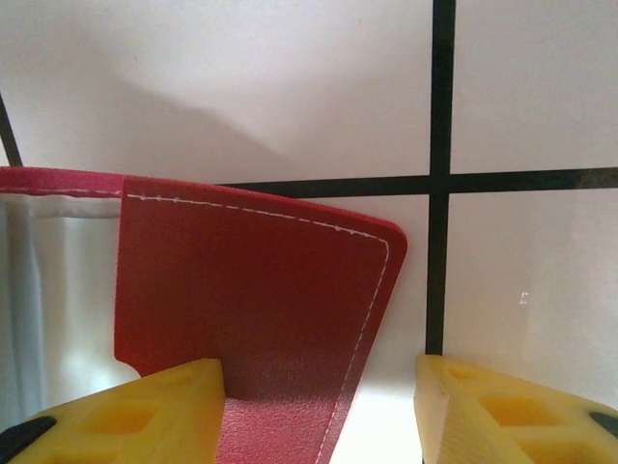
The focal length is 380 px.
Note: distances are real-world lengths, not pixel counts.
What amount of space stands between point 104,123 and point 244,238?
1.69 inches

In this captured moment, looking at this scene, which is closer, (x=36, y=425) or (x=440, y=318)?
(x=36, y=425)

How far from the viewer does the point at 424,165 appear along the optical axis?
0.251ft

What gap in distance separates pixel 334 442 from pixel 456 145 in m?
0.078

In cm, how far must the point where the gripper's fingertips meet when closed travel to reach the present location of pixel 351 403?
1.4

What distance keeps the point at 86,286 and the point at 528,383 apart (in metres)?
0.102

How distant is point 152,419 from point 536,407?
66 mm

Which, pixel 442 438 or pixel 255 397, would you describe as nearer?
pixel 442 438

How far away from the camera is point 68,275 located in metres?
0.095

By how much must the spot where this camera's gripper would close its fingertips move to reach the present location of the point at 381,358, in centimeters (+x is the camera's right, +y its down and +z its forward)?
(1.6, -0.5, 0.0)

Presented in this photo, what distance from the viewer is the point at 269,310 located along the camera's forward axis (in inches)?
3.31

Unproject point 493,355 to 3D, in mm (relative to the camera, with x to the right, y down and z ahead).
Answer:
(43, 27, 87)

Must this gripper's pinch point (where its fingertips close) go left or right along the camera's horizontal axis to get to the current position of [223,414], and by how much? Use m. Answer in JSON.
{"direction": "left", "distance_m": 0.023}

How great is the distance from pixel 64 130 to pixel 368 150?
7.0 cm

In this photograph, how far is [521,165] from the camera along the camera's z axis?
0.240 feet

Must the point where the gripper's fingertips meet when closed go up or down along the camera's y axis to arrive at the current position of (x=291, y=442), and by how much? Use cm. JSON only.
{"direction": "down", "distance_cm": 1.8}

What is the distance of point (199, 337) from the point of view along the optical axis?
0.086 meters

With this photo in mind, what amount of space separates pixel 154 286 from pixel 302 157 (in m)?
0.042

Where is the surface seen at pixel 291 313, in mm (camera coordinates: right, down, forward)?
(-4, 17, 84)

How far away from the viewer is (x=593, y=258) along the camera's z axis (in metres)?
0.077

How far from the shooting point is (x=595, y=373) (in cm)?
8.5

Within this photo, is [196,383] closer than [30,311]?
Yes

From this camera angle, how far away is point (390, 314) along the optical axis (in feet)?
0.291

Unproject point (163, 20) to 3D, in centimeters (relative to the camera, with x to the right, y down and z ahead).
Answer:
(-2.9, -4.3, 7.6)

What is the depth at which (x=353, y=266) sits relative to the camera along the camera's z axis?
0.080 meters
